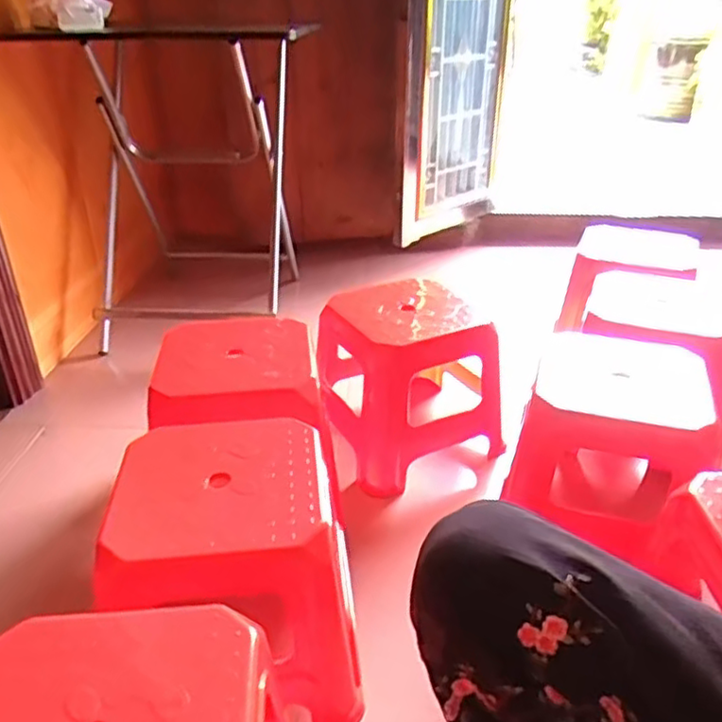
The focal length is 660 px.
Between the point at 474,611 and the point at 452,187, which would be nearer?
the point at 474,611

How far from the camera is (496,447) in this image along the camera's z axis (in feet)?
4.135

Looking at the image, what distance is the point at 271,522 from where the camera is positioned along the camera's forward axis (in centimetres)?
71.2

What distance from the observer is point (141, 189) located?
1765 millimetres

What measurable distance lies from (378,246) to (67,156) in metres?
1.032

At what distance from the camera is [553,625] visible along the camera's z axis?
0.381 meters

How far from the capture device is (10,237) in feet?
5.003

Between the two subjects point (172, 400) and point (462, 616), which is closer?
point (462, 616)

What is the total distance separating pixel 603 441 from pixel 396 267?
1.570 meters

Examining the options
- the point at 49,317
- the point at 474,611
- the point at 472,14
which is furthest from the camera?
the point at 472,14

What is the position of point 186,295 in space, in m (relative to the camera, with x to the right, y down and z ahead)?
(-0.470, -0.177, 1.781)

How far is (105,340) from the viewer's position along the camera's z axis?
163.2 centimetres

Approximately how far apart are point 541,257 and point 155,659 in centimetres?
227.3

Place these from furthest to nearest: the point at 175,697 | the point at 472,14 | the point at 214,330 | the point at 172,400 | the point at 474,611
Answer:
the point at 472,14 > the point at 214,330 > the point at 172,400 > the point at 175,697 > the point at 474,611

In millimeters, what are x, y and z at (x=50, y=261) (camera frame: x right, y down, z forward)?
(-754, -242, 1605)

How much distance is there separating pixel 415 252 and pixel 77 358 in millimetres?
1203

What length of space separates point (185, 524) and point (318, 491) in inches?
5.92

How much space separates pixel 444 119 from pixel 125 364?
1.229 m

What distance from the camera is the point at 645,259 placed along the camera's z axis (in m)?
2.001

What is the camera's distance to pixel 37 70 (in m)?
1.447

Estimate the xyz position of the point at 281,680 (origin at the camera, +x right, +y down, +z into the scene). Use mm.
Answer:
(-88, 352, 728)

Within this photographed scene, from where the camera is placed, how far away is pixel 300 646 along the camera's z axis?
0.725 metres

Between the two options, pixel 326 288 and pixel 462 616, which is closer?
pixel 462 616
